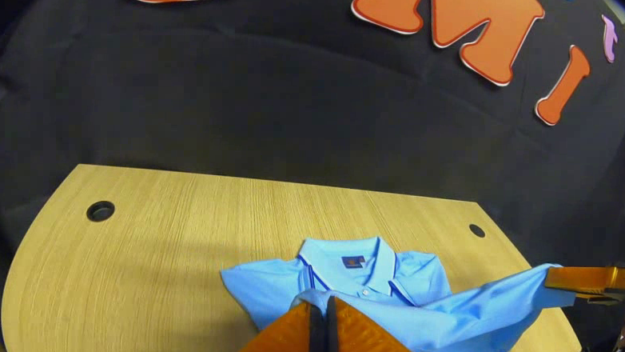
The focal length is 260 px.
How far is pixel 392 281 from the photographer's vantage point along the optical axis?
1.175ft

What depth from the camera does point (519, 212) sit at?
2.390 feet

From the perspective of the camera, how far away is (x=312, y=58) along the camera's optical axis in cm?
36.7

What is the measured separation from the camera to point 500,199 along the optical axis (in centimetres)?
69.9

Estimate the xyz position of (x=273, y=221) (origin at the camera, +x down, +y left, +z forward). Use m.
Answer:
(0.089, 0.069, 0.439)

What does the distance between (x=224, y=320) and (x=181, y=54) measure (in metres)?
0.438

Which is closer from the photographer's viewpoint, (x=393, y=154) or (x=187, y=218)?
(x=187, y=218)

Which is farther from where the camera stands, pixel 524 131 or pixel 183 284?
pixel 524 131

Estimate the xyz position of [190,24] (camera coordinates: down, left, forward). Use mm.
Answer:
(-270, 187, 295)

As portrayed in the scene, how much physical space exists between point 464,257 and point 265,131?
0.507 metres

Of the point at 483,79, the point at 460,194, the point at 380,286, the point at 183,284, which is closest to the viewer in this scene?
the point at 183,284

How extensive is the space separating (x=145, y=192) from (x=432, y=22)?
0.614m

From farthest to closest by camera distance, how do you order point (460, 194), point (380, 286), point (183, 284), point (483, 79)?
point (460, 194), point (483, 79), point (380, 286), point (183, 284)

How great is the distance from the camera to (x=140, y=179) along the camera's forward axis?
437 millimetres

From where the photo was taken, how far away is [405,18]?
321 millimetres

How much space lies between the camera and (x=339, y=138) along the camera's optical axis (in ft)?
1.578

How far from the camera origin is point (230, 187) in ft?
1.610

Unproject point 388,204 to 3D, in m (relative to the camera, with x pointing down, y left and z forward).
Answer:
(0.073, -0.176, 0.575)

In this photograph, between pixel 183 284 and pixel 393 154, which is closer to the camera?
pixel 183 284

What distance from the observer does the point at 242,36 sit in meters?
0.328

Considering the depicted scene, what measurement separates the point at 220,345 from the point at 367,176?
465 millimetres

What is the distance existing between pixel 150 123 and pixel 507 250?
91.2cm

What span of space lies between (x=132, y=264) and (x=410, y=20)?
1.957 feet
